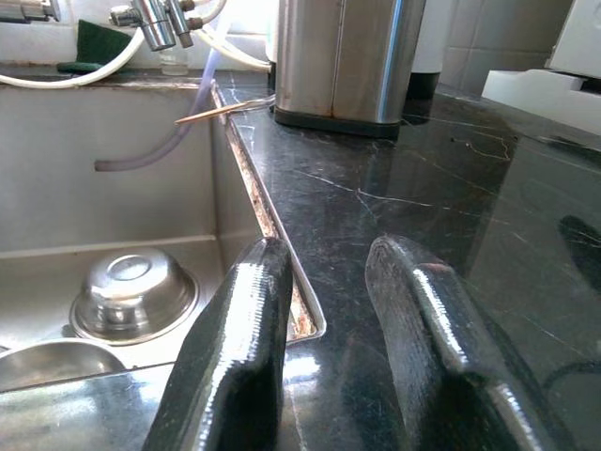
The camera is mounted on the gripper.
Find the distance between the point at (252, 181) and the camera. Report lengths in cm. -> 23.0 centimetres.
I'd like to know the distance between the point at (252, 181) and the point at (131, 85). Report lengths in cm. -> 30.3 centimetres.
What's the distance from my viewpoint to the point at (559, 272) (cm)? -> 16.2 centimetres.
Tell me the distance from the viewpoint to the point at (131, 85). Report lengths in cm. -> 44.0 centimetres.
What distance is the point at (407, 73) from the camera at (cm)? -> 30.2 centimetres.
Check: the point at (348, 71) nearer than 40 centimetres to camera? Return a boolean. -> True
